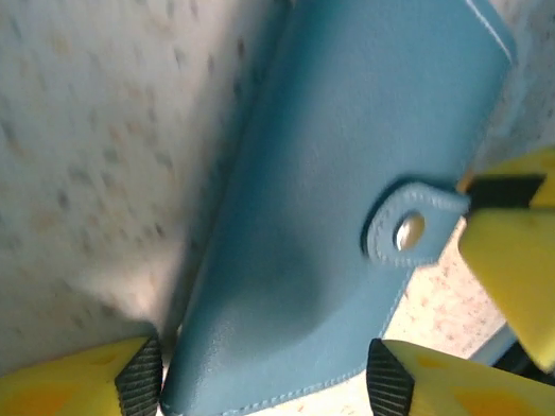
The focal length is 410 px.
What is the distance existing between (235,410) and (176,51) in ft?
0.26

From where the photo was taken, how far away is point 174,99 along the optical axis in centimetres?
7.1

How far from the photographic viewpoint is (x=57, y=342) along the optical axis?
3.03 inches

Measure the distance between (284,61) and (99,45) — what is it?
0.03m

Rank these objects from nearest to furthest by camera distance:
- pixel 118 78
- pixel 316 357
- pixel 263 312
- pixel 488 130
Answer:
1. pixel 118 78
2. pixel 263 312
3. pixel 316 357
4. pixel 488 130

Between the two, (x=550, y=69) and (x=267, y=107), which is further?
(x=550, y=69)

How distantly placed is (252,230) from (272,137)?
0.057 ft

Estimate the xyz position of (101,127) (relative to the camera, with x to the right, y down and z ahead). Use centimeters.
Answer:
(-2.9, -1.3, 6.6)

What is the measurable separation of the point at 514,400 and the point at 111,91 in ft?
0.26

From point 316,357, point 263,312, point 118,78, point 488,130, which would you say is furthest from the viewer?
point 488,130

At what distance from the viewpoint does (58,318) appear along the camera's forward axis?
0.246 feet

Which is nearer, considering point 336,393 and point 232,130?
point 232,130

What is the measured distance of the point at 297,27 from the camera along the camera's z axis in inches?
2.72

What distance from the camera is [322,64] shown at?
0.228ft

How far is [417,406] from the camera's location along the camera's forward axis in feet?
0.22

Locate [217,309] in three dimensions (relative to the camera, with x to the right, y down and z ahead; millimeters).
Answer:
(-12, 20, 80)

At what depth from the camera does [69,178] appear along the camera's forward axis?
66 millimetres

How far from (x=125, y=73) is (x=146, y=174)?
0.02 metres

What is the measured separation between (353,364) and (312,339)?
0.092ft

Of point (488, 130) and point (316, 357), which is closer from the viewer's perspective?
point (316, 357)

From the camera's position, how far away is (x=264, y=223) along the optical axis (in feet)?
0.25

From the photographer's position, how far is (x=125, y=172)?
71 mm

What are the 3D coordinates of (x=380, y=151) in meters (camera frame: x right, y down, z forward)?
(0.022, -0.012, 0.088)
